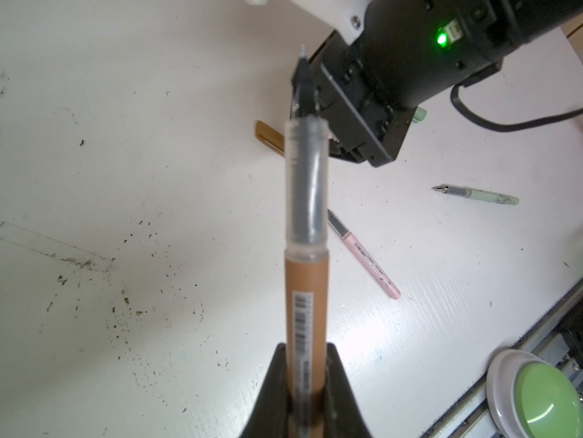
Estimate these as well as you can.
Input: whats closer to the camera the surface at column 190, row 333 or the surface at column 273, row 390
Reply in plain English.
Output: It's the surface at column 273, row 390.
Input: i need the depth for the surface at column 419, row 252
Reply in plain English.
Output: I'd say 26.7 centimeters.
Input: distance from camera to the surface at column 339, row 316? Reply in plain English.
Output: Roughly 23.7 centimeters from the viewpoint.
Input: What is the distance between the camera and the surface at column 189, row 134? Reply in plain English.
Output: It's 24.8 centimeters away.
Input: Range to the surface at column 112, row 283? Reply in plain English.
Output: Estimated at 21.1 centimeters.
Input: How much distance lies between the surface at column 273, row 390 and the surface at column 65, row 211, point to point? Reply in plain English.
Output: 23.9 centimeters or so.
